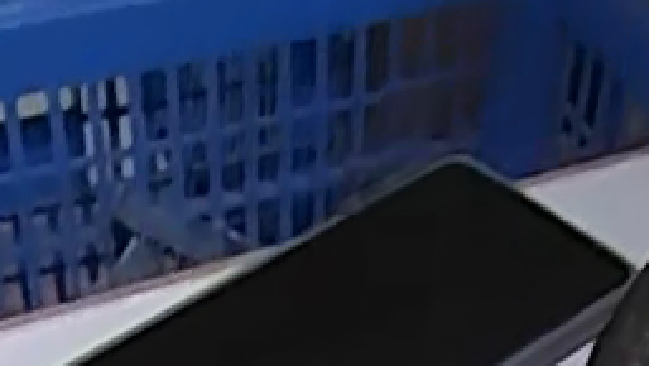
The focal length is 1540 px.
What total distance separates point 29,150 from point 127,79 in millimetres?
90

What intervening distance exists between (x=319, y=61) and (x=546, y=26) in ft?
0.604

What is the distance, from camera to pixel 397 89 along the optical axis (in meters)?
1.210

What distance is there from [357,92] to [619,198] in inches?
28.40

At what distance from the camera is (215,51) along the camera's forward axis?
3.757 feet

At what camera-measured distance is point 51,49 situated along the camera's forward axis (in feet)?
3.566

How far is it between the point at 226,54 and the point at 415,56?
151mm

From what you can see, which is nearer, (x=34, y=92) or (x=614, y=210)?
(x=614, y=210)

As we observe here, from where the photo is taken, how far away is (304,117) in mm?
1224

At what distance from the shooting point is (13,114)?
3.639 feet

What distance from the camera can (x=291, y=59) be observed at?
116.0cm

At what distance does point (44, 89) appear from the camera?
3.611 ft

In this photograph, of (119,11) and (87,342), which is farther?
(119,11)

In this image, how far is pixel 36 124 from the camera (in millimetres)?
1130

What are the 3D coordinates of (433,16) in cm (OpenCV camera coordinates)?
(8.0, -12.2, 113.7)

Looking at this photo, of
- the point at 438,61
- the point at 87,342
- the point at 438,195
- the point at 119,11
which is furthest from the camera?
the point at 438,61

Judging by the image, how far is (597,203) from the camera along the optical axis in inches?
19.53

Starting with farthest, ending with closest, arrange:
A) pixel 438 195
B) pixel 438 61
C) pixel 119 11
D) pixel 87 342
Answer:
pixel 438 61 → pixel 119 11 → pixel 438 195 → pixel 87 342

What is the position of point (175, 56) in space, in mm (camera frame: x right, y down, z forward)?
(-110, -93, 1143)

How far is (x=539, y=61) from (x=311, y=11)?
0.212 meters

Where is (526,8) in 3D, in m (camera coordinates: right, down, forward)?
(0.157, -0.135, 1.201)

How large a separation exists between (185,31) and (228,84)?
0.077 m
